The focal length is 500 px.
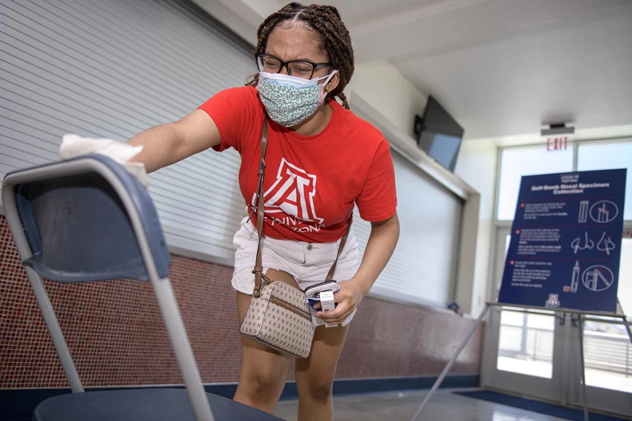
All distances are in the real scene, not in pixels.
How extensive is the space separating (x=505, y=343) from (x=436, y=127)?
3082mm

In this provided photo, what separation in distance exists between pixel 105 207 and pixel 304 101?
29.3 inches

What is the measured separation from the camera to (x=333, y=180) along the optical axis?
4.39 ft

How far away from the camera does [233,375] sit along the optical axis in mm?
3166

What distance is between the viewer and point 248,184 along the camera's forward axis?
1.34 m

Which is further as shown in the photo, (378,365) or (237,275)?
(378,365)

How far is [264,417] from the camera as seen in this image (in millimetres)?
850

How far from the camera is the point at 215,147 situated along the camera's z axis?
124 cm

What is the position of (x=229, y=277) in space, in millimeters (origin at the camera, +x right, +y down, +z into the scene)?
(-548, 422, 3158)

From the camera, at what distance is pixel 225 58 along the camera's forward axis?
3.35 meters

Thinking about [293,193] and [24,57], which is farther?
[24,57]

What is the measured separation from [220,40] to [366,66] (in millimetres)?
1442

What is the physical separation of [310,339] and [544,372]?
5.59 m

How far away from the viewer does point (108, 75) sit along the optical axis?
2648 mm

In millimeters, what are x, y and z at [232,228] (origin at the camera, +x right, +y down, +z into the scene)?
(-560, 121, 3359)

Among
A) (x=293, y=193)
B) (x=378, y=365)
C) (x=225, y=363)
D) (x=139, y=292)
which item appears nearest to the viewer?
(x=293, y=193)

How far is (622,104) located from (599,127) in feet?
2.56

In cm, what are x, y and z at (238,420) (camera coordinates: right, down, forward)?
(-13, 34, 81)

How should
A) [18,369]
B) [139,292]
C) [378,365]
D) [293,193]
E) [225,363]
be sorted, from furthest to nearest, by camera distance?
[378,365] → [225,363] → [139,292] → [18,369] → [293,193]

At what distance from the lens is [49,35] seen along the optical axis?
237cm

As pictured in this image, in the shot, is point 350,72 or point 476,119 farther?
point 476,119

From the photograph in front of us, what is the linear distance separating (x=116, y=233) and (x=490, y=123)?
5512 millimetres

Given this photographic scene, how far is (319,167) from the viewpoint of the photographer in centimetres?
133
